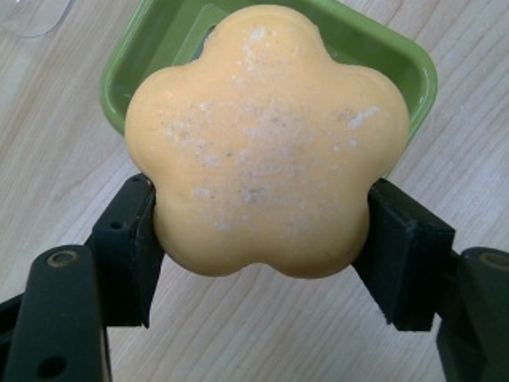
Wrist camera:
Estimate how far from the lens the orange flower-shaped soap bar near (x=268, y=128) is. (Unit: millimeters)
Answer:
About 61 mm.
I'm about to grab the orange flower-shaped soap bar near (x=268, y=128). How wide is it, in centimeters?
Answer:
About 5.2 cm.
